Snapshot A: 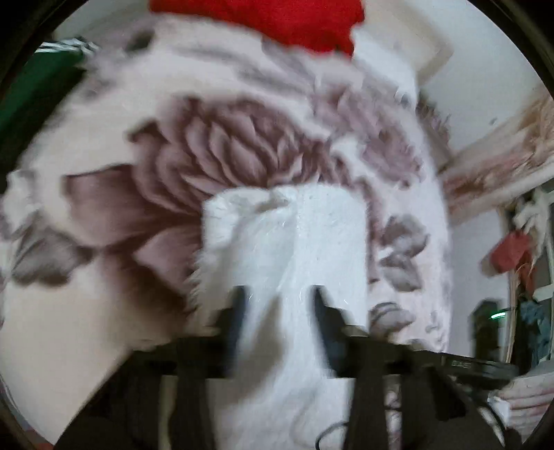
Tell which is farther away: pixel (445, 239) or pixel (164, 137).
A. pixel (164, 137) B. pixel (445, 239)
B
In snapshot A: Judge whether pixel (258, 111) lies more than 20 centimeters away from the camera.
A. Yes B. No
A
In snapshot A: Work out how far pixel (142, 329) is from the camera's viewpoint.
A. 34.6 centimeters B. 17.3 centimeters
B
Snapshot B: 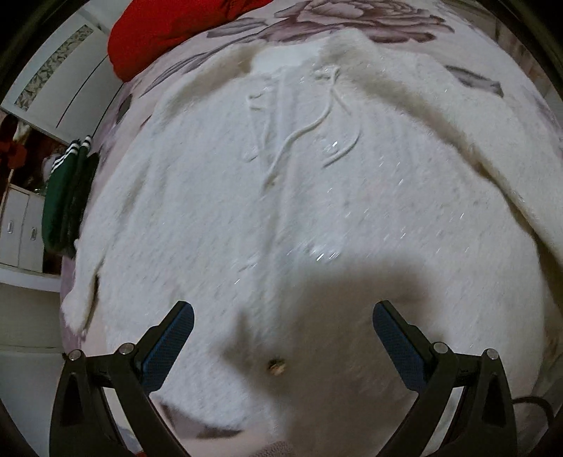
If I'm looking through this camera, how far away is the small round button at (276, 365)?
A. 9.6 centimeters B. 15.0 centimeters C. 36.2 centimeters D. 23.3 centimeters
B
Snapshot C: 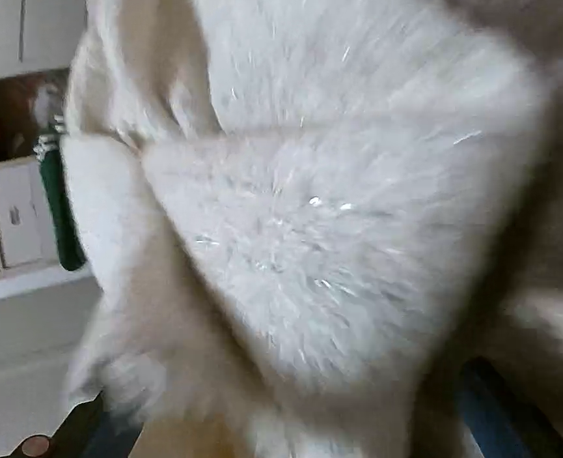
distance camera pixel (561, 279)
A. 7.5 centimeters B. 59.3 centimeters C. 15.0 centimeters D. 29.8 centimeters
A
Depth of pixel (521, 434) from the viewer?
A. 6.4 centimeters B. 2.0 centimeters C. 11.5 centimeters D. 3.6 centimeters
A
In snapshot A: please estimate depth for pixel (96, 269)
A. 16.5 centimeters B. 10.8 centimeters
A
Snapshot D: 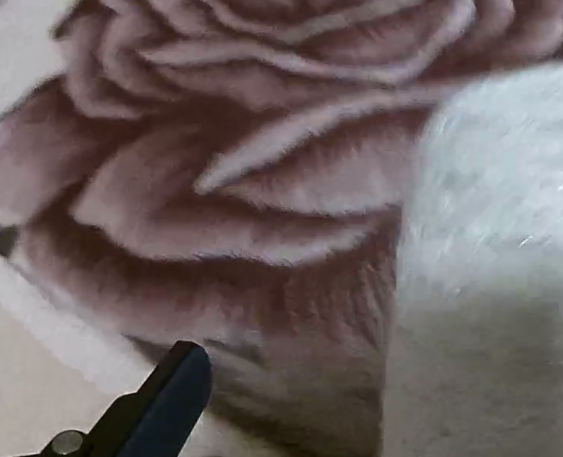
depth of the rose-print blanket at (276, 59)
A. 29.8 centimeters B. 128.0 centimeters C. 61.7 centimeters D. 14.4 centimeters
A
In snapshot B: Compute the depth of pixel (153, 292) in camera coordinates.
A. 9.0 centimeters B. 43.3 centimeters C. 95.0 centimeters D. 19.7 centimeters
D
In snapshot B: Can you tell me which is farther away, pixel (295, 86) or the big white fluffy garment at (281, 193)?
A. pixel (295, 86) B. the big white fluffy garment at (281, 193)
A
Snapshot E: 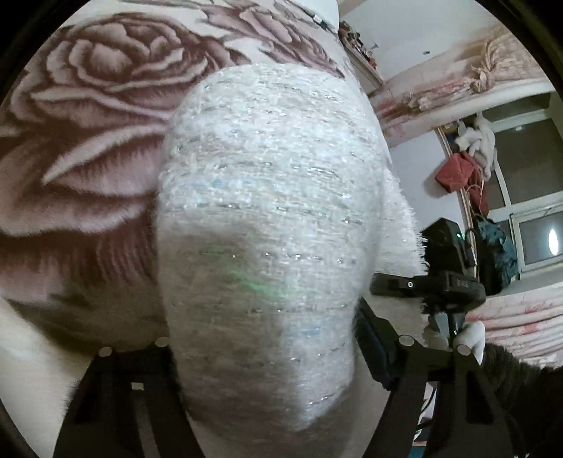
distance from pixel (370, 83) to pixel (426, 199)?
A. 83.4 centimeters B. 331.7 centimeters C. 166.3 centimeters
A
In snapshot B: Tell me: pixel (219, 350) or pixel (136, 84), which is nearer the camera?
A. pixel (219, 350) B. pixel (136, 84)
A
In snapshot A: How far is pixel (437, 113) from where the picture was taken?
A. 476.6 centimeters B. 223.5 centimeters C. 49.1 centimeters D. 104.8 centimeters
D
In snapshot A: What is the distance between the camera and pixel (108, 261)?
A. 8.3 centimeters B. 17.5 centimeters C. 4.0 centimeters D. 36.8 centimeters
B
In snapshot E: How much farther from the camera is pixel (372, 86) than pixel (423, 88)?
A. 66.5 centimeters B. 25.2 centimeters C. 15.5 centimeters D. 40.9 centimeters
B
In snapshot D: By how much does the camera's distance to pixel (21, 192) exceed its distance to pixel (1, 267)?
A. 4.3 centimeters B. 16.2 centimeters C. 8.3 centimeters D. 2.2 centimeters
A
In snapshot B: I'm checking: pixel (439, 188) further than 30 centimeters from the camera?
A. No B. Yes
A
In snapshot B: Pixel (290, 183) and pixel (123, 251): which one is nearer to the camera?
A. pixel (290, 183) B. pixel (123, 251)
A
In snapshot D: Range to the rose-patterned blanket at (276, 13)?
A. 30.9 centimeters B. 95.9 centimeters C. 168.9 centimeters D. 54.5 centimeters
A
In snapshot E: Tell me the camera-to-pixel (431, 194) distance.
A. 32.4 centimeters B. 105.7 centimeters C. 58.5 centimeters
B
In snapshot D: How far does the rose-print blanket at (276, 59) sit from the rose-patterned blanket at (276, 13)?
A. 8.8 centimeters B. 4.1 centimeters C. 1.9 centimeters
B
